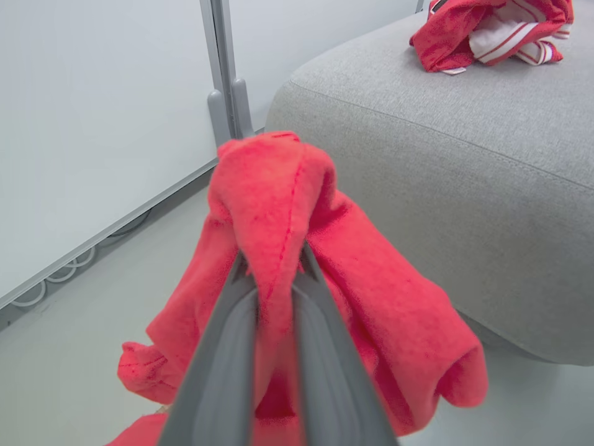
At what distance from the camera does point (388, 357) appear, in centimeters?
Point (388, 357) sits about 10.2 cm away.
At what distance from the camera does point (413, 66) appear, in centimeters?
Point (413, 66) sits about 41.4 cm away.
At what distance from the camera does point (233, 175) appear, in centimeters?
Point (233, 175) sits about 8.4 cm away.
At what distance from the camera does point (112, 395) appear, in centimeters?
Point (112, 395) sits about 45.3 cm away.
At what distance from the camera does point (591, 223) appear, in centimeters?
Point (591, 223) sits about 28.3 cm away.
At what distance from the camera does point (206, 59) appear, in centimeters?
Point (206, 59) sits about 59.3 cm away.
